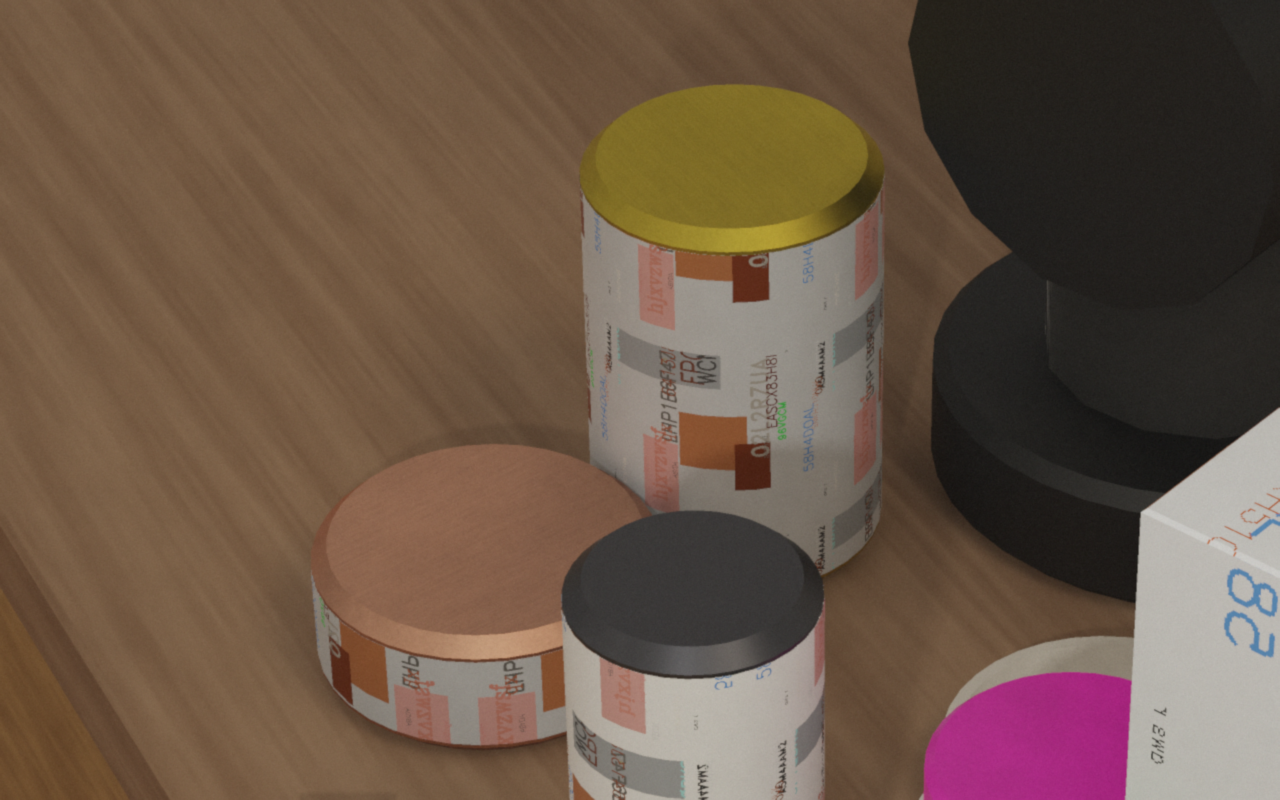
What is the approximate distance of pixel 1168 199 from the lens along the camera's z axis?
100.4cm

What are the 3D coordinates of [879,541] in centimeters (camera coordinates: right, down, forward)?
(6.1, 3.6, 109.3)

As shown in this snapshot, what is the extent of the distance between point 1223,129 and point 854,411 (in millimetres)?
126

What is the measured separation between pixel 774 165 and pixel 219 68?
30.7 cm

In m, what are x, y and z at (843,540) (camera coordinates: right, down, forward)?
(0.051, 0.035, 1.074)

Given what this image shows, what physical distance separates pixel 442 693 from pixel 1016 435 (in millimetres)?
162

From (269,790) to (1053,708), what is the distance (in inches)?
8.88

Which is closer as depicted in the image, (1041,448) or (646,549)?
(646,549)

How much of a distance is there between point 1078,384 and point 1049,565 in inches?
1.83

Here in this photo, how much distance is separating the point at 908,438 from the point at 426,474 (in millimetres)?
141

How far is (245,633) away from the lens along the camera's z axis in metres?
1.068

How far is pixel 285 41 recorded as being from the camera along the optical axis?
1306 millimetres

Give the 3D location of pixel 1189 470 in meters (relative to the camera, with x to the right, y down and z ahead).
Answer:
(0.135, 0.017, 1.056)

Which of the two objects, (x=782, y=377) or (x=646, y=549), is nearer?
(x=646, y=549)

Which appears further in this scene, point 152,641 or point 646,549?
point 152,641

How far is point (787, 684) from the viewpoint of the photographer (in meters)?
0.854

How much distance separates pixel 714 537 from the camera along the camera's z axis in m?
0.873

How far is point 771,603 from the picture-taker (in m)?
0.855

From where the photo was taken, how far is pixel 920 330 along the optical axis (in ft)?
3.840

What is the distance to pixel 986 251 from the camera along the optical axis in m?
1.202

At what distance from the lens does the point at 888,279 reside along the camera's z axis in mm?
1191
